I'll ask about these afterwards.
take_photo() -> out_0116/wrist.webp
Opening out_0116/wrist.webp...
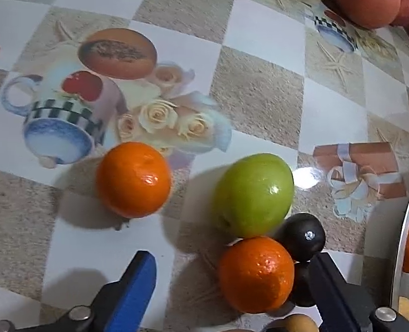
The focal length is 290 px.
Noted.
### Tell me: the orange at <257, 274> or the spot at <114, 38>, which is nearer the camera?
The orange at <257, 274>

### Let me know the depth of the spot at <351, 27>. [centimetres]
25.4cm

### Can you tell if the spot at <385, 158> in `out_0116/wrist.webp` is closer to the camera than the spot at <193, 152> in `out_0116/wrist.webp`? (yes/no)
No

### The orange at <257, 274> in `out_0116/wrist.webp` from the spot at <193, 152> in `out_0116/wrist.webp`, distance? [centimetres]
7.9cm

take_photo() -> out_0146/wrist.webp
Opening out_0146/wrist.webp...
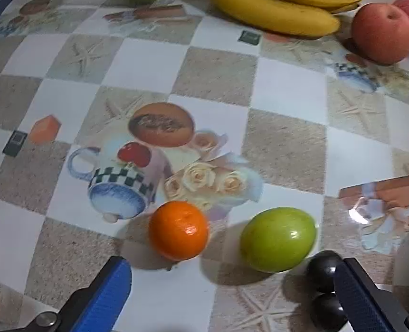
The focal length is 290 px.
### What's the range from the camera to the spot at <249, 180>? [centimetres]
20.9cm

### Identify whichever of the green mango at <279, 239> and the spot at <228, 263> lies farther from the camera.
The spot at <228, 263>

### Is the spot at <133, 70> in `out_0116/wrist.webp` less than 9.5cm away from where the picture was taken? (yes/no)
No

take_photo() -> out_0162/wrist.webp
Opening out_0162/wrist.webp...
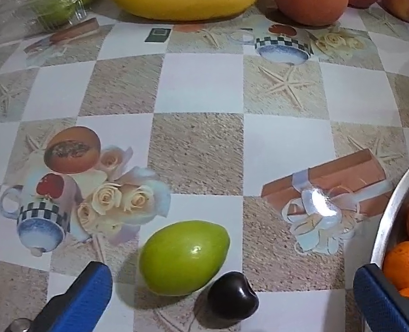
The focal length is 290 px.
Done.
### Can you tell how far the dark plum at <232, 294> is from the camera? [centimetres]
14.6cm

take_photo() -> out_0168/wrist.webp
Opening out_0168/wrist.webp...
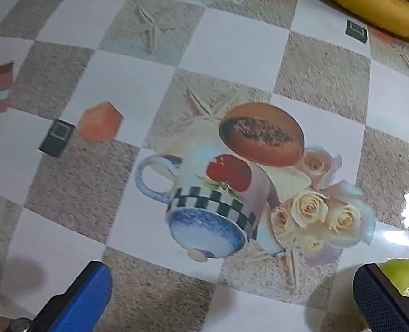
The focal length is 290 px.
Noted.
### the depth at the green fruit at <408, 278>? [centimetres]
11.6cm

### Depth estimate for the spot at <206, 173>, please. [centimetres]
17.0cm

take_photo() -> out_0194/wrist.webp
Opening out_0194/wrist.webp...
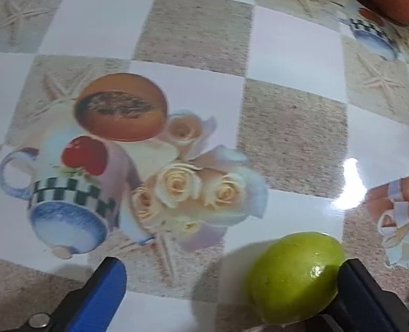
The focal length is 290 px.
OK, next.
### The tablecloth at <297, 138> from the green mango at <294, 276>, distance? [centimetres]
8.0cm

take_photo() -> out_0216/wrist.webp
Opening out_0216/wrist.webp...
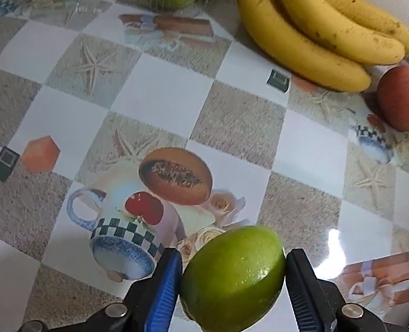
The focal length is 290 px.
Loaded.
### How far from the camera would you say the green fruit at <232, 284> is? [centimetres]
10.1cm

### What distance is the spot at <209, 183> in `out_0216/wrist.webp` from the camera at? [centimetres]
21.0cm

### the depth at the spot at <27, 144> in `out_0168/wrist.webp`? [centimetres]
17.9cm

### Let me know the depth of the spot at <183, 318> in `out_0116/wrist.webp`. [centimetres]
14.1cm

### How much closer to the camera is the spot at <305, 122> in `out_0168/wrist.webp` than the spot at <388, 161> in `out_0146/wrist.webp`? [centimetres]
4.0cm

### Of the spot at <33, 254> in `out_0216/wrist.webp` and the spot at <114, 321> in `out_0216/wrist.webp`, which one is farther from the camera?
The spot at <33, 254> in `out_0216/wrist.webp`

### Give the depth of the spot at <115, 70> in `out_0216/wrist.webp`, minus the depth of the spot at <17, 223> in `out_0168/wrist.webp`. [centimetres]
6.6cm

